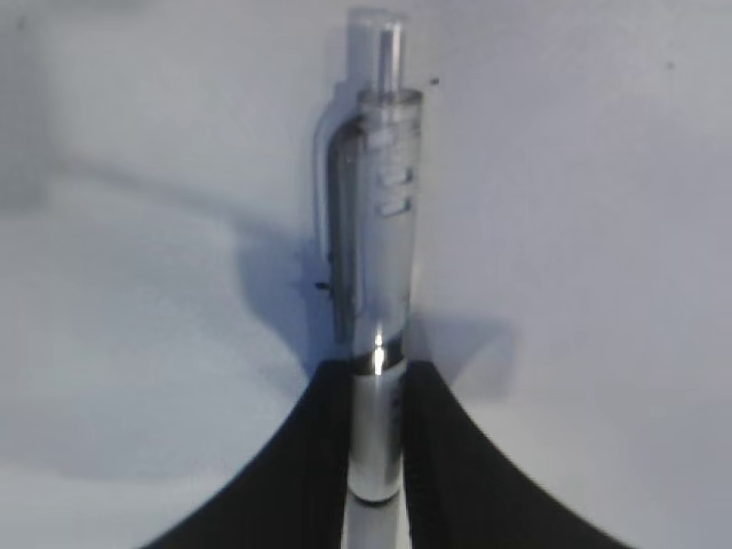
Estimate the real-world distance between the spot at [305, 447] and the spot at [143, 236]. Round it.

5 centimeters

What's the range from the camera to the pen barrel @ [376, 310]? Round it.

10 centimeters

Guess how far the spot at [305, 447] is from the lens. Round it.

8 centimeters

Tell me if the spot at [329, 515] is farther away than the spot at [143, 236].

Nope

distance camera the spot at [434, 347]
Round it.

11 centimeters

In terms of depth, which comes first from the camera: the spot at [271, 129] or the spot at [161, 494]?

The spot at [271, 129]

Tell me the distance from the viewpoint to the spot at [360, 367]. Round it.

10 centimeters

